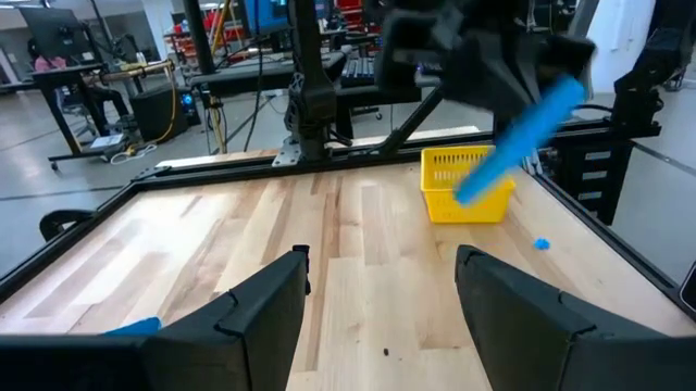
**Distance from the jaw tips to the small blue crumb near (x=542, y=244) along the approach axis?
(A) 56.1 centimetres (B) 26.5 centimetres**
B

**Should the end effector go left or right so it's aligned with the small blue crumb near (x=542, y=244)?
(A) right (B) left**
A

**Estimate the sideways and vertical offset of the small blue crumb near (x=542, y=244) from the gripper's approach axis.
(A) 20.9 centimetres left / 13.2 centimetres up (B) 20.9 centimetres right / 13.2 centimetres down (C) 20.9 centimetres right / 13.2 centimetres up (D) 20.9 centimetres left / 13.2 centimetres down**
B

